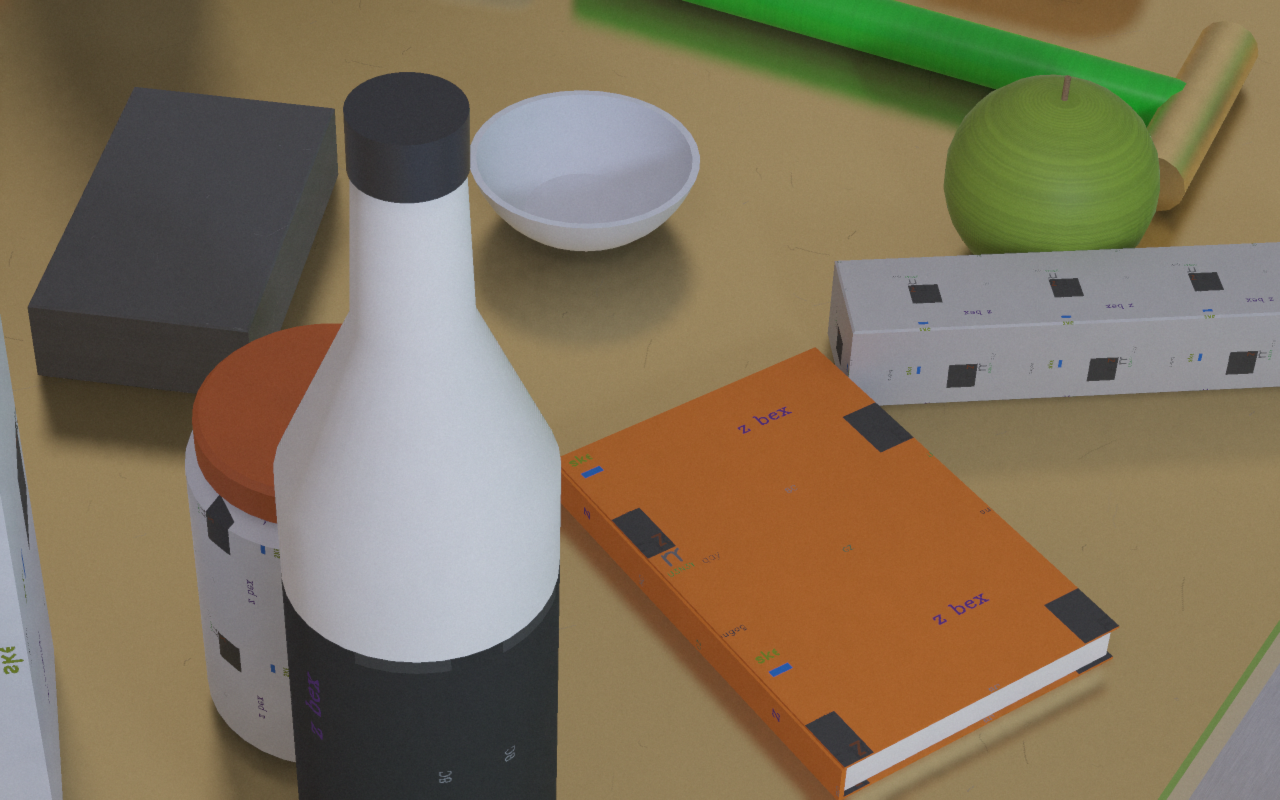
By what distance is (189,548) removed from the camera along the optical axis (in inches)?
38.09

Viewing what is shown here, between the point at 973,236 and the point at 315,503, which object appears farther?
the point at 973,236

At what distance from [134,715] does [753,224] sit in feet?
1.131

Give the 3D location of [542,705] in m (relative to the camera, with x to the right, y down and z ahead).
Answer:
(-0.027, 0.085, 0.768)

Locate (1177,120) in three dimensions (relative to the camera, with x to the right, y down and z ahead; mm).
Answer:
(221, -115, 1134)

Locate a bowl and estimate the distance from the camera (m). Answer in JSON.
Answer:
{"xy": [584, 168], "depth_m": 1.132}

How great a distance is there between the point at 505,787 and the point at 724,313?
0.340 metres

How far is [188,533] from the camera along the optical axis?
0.973 metres

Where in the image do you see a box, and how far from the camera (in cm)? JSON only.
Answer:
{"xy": [184, 239], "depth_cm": 104.2}

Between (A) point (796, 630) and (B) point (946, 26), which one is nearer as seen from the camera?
(A) point (796, 630)

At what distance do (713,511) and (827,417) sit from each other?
0.066 meters

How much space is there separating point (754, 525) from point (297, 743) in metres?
0.231

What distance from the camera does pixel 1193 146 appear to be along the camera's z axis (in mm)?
1128

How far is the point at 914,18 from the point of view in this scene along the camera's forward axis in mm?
1188

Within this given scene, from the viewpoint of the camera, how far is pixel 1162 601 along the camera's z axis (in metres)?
0.962

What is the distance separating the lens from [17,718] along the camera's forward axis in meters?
0.795

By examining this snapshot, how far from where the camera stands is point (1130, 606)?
0.960 m

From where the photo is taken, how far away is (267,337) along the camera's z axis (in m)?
0.866

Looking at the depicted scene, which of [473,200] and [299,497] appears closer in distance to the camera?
[299,497]
